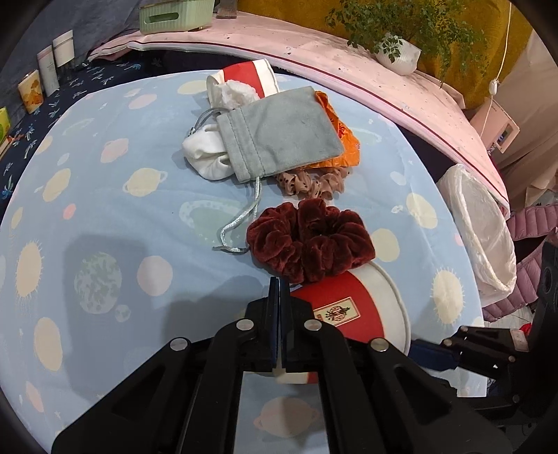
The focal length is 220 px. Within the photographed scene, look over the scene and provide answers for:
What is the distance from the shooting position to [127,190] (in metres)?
0.160

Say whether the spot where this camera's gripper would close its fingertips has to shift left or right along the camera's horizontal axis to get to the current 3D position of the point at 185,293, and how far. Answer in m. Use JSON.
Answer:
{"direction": "left", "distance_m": 0.065}

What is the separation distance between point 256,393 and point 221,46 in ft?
1.759

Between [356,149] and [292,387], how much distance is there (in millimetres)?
223

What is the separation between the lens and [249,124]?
0.555ft

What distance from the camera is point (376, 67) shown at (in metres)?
0.456

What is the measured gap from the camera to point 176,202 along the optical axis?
164 mm

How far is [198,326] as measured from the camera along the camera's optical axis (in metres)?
0.126

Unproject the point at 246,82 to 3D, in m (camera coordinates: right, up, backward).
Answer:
(-0.041, 0.180, -0.223)

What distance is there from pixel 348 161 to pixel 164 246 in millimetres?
184

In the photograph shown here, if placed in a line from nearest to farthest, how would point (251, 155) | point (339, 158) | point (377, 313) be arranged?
point (377, 313) → point (251, 155) → point (339, 158)

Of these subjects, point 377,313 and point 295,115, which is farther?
point 295,115

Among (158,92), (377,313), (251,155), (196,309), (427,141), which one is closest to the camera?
(377,313)

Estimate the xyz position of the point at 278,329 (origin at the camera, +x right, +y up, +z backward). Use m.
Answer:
(0.000, -0.043, -0.083)

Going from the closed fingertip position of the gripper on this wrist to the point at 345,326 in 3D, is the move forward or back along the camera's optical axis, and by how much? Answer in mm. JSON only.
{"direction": "back", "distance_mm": 24}

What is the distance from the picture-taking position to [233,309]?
0.136 m

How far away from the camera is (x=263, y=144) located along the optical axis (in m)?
0.169

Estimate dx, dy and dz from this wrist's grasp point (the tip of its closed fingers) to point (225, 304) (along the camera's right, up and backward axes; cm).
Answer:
(-3.7, -1.8, -0.6)

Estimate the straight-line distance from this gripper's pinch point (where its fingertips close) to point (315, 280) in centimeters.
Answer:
2.3

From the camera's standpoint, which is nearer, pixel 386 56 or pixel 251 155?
pixel 251 155

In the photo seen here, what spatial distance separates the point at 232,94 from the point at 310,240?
163 millimetres

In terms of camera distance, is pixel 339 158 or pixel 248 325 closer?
pixel 248 325

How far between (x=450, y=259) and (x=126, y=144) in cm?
40.1

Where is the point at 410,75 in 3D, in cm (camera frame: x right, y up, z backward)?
(53.9, 62.3, -59.7)

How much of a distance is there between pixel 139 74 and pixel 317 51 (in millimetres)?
482

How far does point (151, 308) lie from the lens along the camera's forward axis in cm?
12.3

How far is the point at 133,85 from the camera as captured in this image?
26.3 cm
